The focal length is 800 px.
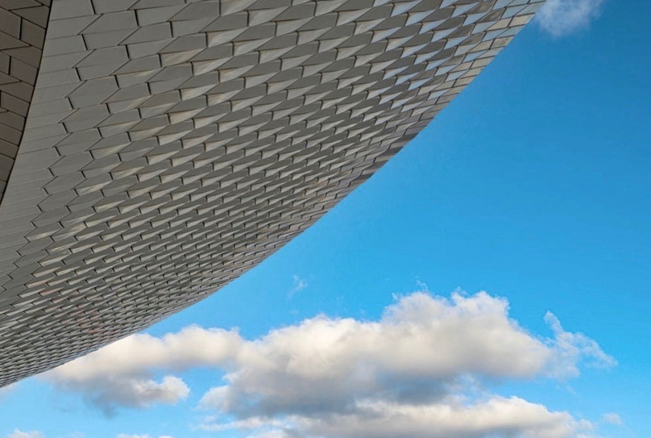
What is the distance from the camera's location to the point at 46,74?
658cm

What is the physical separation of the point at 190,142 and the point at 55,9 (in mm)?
4258

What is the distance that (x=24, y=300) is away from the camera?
14030mm

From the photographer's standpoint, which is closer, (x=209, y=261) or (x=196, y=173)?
(x=196, y=173)

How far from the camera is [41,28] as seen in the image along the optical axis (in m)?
6.82

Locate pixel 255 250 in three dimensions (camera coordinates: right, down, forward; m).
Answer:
(-1.51, 0.67, 16.86)

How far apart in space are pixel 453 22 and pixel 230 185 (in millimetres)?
4191

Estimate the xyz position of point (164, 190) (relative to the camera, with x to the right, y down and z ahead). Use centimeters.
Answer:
(-230, -40, 1130)

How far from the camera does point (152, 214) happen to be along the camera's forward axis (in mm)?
12122

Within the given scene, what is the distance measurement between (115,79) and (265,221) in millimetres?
7498

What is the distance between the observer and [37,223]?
10399 millimetres

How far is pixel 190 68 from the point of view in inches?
316

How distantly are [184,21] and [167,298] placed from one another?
40.0 feet

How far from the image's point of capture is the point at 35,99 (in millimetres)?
6861

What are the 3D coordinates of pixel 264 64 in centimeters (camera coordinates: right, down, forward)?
(-67, -164, 863)

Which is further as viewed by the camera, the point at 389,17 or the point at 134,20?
the point at 389,17

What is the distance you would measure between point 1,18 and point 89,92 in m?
1.05

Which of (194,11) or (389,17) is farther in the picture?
(389,17)

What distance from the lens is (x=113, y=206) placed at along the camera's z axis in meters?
11.1

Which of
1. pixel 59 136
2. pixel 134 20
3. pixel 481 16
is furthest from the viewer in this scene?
pixel 481 16

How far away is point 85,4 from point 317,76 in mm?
3913

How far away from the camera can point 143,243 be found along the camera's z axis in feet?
44.2

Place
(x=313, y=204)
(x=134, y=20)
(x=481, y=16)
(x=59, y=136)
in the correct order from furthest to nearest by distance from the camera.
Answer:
(x=313, y=204)
(x=481, y=16)
(x=59, y=136)
(x=134, y=20)
